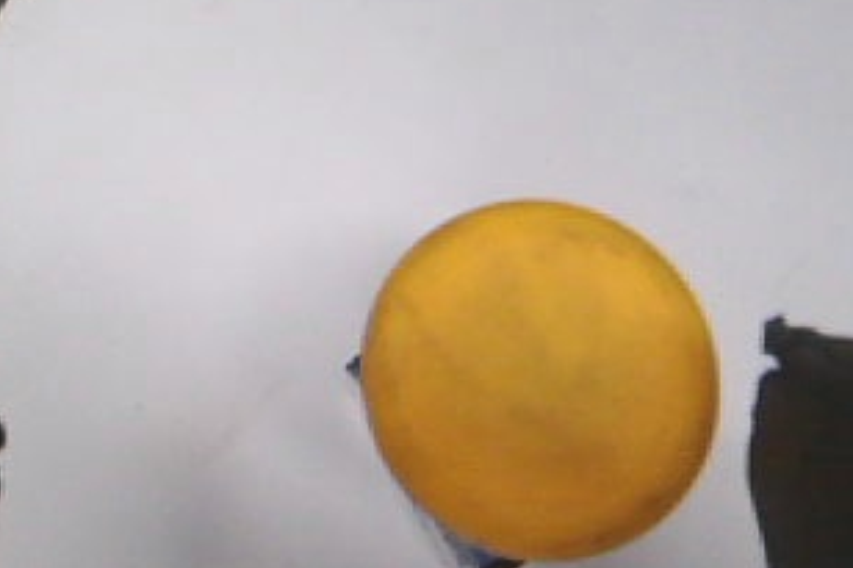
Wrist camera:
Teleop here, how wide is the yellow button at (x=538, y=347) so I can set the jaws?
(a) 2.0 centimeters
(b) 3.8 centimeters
b
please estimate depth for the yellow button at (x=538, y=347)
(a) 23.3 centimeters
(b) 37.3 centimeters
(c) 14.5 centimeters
c
